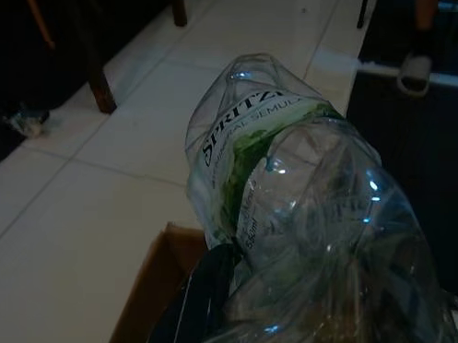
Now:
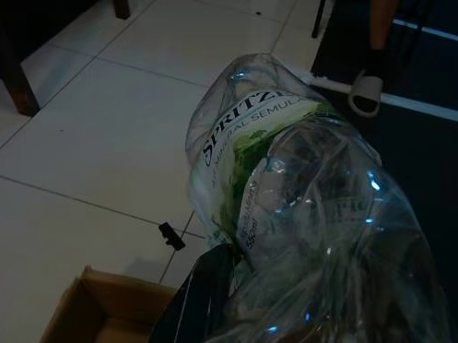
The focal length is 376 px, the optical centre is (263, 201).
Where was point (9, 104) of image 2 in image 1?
[92, 104]
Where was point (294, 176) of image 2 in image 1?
moved
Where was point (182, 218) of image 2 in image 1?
hidden
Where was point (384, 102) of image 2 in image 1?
[434, 82]
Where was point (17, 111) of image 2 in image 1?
[98, 109]
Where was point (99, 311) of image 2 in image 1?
[177, 268]
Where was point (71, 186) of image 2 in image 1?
[146, 169]
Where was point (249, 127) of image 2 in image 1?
moved
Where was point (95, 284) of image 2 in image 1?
[175, 238]
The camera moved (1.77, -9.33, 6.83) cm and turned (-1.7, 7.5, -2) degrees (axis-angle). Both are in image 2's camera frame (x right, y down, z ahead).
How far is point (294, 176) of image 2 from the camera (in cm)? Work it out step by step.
Same point in image 1: it moved, so can't triangulate
Depth by eye: about 8.2 cm
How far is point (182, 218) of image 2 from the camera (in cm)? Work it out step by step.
Same point in image 1: hidden, so can't triangulate
Depth by eye: about 88.8 cm
